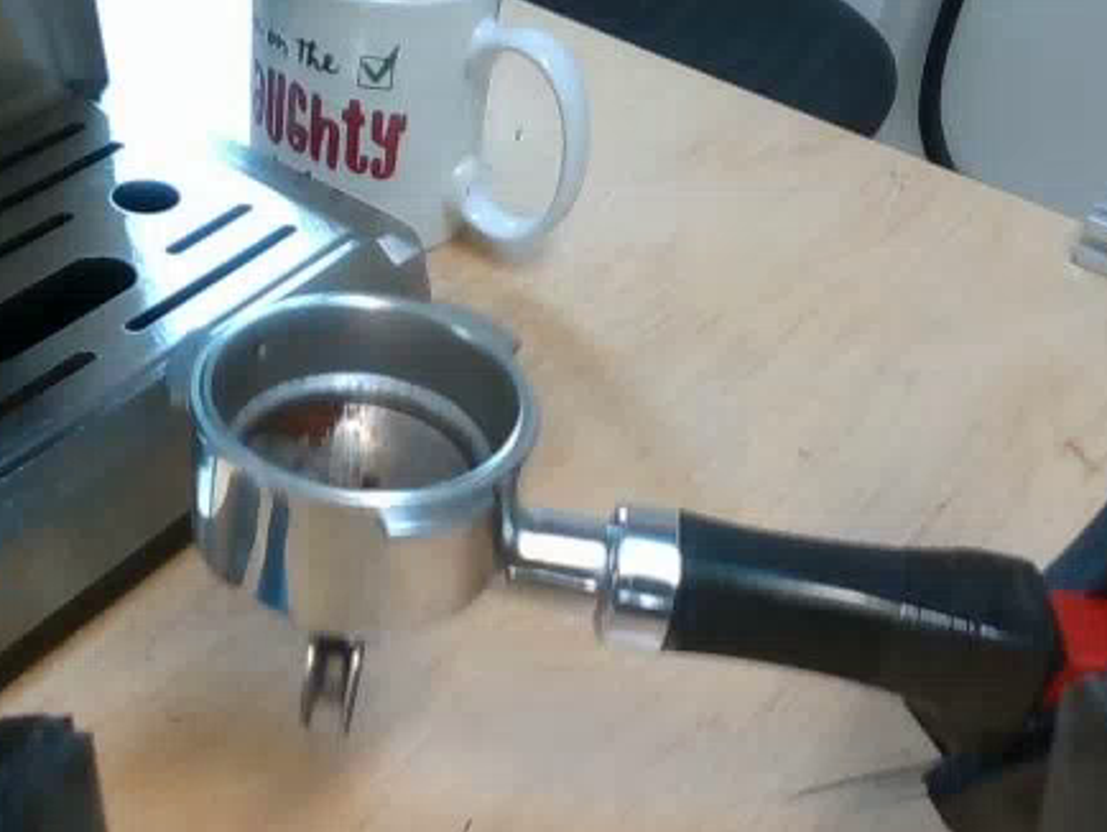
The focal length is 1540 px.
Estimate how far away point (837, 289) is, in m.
0.56
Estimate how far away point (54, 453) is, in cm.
35.5
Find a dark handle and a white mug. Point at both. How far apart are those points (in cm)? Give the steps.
Dark handle: pixel (947, 629), depth ≈ 27.5 cm
White mug: pixel (378, 37), depth ≈ 47.8 cm
Gap across the image ≈ 20.1 cm
Depth gap = 47.8 − 27.5 = 20.3 cm
Straight-line distance = √(gap across the image² + depth gap²) = √(20.1² + 20.3²) = 28.6 cm
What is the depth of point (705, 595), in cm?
27.5
